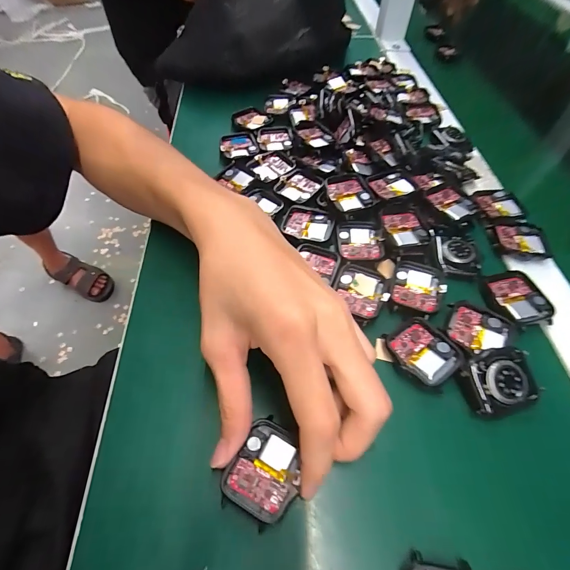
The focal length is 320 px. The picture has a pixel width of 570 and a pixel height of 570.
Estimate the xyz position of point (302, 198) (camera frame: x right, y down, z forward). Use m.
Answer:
(0.016, -0.080, 0.301)

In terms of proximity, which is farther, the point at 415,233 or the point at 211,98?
the point at 211,98

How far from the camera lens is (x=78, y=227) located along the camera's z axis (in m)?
1.307

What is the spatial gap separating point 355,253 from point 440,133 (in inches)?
8.18

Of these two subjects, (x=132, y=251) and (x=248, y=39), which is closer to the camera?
(x=248, y=39)

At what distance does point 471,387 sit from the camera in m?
0.194

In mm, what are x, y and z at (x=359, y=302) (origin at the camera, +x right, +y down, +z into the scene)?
(54, 13, 235)

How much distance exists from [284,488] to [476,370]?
13.1cm

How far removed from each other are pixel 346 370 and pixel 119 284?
1.155 meters

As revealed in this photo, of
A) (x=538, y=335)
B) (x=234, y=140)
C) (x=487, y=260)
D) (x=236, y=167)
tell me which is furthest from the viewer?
(x=234, y=140)

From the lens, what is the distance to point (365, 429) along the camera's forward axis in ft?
0.521

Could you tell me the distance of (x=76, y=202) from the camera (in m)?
1.362

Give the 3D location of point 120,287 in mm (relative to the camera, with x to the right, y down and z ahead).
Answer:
(-571, 11, 1131)

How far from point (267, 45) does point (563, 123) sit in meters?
0.693

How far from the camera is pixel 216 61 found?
424 millimetres

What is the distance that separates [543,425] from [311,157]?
28.4cm

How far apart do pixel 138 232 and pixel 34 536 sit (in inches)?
45.43

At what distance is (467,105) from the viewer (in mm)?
551

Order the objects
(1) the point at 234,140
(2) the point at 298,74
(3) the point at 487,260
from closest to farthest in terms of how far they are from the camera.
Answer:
1. (3) the point at 487,260
2. (1) the point at 234,140
3. (2) the point at 298,74

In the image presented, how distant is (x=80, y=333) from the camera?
1.030 meters

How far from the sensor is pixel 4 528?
290 millimetres

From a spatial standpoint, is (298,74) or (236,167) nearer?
(236,167)

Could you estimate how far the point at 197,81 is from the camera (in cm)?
43.7
